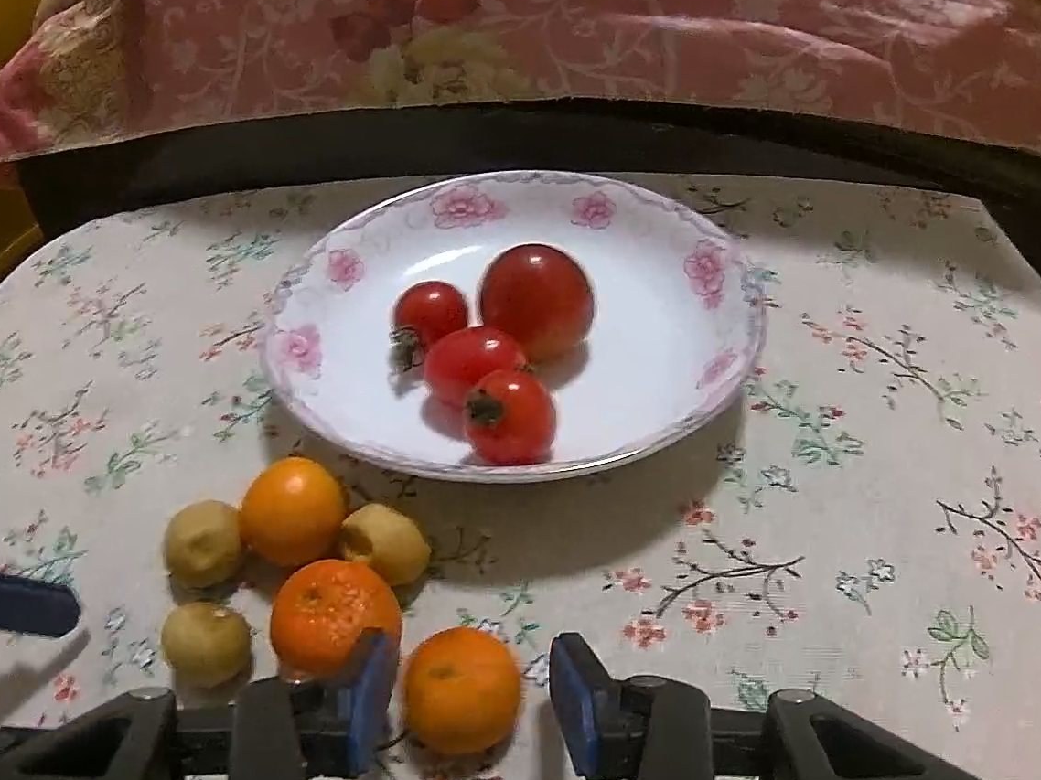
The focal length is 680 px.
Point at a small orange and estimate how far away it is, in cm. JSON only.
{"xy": [464, 682], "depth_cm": 16.0}
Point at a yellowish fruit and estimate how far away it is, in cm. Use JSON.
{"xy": [205, 640], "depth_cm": 17.7}
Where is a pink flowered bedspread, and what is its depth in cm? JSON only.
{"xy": [469, 1], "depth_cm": 27.3}
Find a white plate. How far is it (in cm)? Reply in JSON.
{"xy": [672, 343], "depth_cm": 24.5}
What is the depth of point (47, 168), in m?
0.394
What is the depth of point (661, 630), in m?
0.187
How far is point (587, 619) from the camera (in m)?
0.192
